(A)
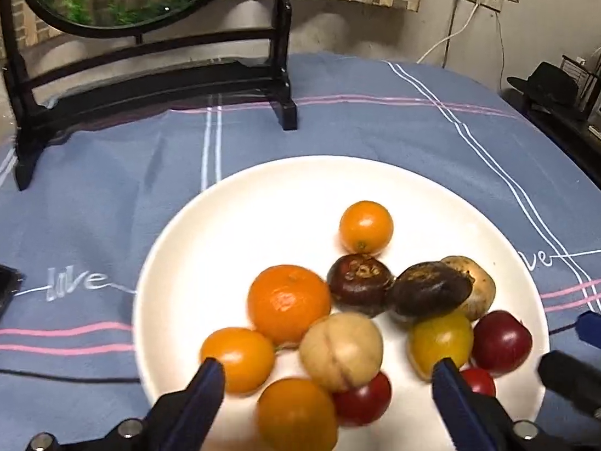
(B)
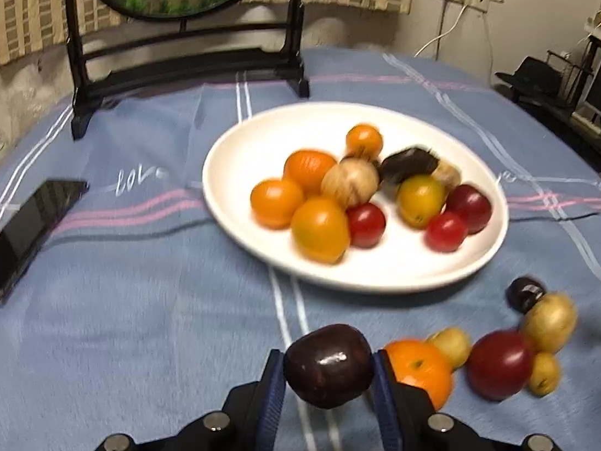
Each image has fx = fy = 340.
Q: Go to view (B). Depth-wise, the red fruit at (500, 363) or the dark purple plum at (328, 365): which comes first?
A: The dark purple plum.
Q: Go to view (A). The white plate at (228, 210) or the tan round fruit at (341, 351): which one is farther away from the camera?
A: The white plate.
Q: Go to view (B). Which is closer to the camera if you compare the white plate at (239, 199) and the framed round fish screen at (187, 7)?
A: The white plate.
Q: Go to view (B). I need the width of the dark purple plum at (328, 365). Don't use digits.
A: Thirty-one millimetres.
